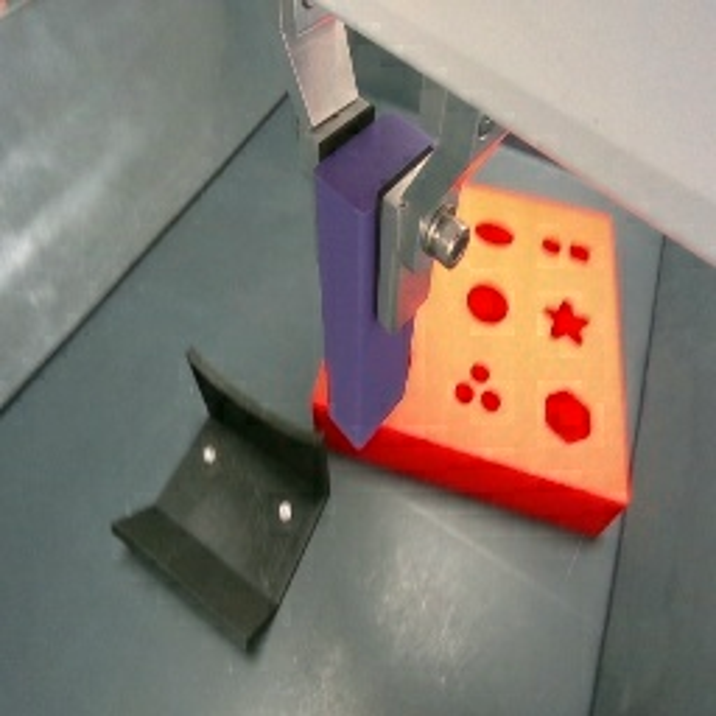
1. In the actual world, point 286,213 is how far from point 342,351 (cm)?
36.1 centimeters
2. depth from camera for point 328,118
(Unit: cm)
13.8 centimeters
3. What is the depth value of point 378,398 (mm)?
197 millimeters
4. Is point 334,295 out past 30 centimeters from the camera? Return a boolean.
false
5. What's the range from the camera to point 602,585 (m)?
0.316 meters
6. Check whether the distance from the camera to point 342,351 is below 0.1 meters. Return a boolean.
false
